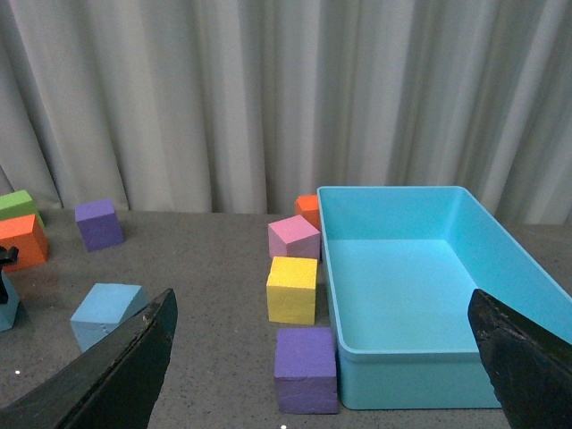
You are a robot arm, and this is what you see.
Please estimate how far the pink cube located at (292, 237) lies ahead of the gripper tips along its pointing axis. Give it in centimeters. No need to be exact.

37cm

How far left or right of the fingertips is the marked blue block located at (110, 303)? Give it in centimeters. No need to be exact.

left: 21cm

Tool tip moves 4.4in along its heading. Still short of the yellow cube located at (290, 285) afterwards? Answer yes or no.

yes

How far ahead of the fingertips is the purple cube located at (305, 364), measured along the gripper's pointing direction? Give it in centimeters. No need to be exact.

15cm

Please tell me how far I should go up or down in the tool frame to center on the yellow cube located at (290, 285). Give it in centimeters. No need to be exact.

down: 22cm

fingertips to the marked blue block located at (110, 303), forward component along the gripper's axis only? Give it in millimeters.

232mm

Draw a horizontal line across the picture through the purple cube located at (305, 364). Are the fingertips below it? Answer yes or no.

no

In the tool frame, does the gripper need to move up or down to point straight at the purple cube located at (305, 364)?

down

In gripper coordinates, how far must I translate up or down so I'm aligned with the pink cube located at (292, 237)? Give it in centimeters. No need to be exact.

down: 22cm

